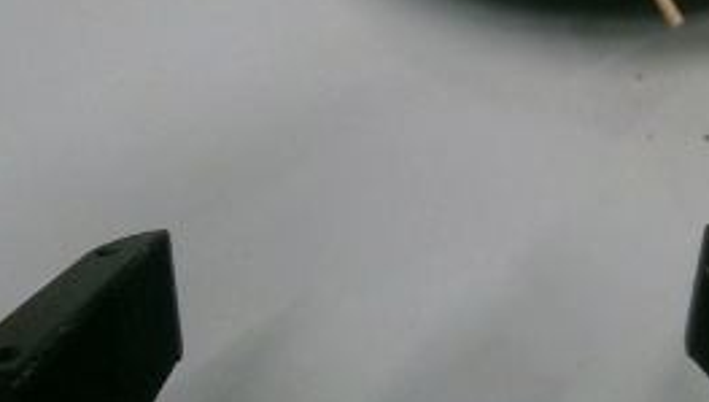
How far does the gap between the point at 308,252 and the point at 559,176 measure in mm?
67

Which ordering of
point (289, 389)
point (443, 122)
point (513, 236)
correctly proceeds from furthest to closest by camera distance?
point (443, 122) → point (513, 236) → point (289, 389)

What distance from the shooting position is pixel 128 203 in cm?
13.8

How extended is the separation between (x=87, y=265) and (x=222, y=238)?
0.06 m

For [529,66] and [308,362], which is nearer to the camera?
[308,362]

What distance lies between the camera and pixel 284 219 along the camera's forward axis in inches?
5.41

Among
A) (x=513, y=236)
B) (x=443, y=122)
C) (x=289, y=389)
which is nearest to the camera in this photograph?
(x=289, y=389)

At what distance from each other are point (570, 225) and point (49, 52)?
0.15m

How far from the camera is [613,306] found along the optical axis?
0.13 meters

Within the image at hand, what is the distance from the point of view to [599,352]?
0.395 feet

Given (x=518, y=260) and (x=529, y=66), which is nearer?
(x=518, y=260)

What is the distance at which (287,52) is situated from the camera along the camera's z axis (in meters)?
0.17

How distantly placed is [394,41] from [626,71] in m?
0.07

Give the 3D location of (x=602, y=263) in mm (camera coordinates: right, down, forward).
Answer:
(58, 14, 133)

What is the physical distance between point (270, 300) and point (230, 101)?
61 mm

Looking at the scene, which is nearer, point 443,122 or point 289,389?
point 289,389

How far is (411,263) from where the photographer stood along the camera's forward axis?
132mm

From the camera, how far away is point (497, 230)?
0.451 feet

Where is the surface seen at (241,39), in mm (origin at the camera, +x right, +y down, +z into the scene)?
(-33, -48, 174)

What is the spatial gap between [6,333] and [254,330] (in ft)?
0.20

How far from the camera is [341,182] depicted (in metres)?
0.14

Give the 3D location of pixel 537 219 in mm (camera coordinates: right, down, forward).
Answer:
(44, 5, 140)

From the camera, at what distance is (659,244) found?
0.14m
